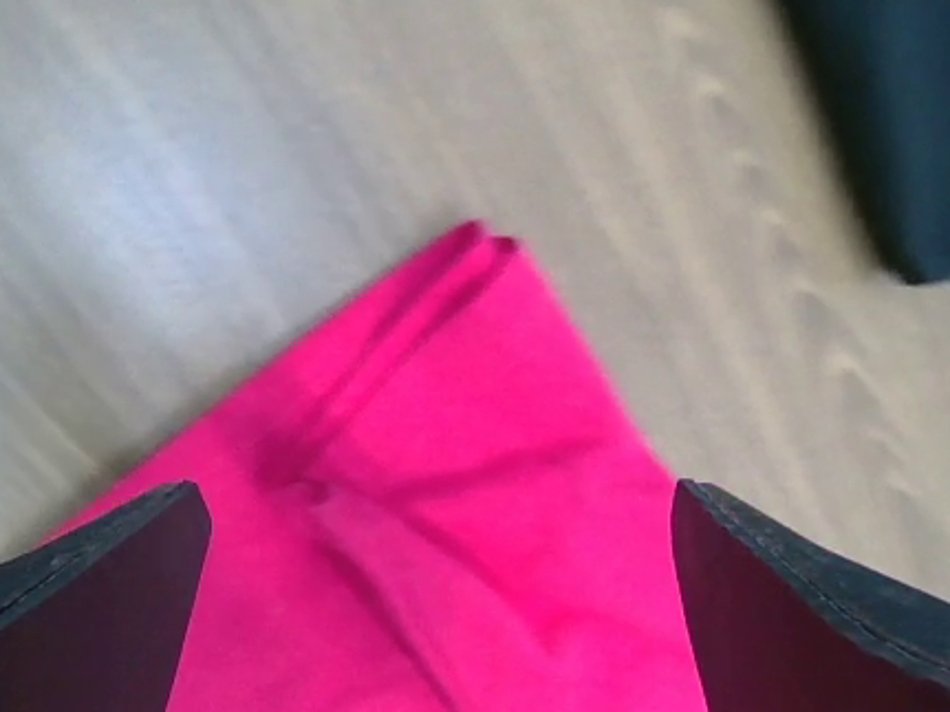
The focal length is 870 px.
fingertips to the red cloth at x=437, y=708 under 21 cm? yep
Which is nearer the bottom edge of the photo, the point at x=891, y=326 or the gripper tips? the gripper tips
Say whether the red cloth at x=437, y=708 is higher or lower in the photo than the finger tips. lower
